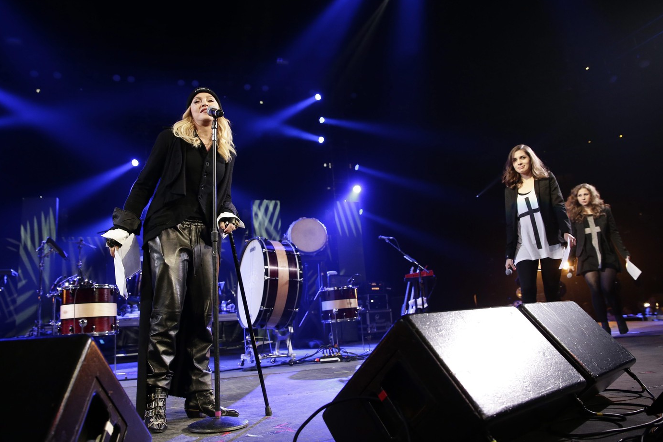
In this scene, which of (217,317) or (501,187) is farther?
(501,187)

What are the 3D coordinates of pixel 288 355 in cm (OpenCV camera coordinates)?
(-63, 195, 634)

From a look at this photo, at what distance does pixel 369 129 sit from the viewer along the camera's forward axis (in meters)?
11.5

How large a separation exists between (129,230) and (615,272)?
5.87m

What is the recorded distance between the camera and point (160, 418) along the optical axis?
2.38 m

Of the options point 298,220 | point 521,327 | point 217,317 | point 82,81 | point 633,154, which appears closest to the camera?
point 521,327

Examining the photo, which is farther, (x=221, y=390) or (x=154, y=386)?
(x=221, y=390)

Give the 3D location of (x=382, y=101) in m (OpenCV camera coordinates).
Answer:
(1.29, -3.00, 10.88)

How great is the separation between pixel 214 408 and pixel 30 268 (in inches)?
345

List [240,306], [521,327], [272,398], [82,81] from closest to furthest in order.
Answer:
[521,327] < [272,398] < [240,306] < [82,81]

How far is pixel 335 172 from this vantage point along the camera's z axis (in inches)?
430

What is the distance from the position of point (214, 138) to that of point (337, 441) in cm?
165

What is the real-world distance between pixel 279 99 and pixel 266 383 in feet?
26.4

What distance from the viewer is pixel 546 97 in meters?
10.3

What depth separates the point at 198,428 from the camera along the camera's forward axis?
2221 millimetres

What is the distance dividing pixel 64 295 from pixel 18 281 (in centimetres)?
522

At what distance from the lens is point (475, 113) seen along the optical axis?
34.9 ft

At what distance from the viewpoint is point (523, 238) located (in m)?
4.13

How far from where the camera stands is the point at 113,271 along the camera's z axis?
10.1 metres

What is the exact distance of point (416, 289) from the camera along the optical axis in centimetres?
1031

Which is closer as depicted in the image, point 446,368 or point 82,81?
point 446,368

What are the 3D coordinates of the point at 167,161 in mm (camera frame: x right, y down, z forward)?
(-1042, -378, 2714)

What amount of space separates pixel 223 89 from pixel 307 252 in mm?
4970
